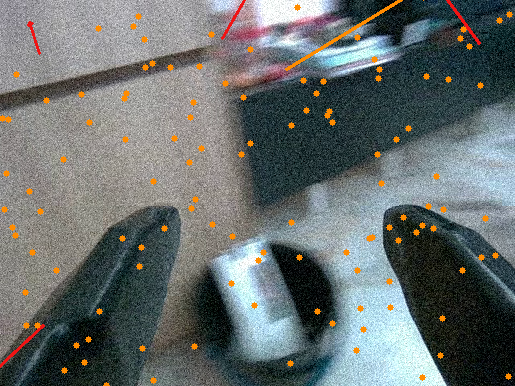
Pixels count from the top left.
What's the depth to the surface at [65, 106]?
Approx. 0.463m
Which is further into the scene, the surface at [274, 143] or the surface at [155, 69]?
The surface at [274, 143]
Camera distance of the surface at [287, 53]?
Approx. 0.962m
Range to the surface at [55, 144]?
Approx. 0.479m
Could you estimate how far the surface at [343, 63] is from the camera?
Approx. 0.834m
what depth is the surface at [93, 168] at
Approx. 0.521m
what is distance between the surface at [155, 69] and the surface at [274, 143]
Approx. 0.435m
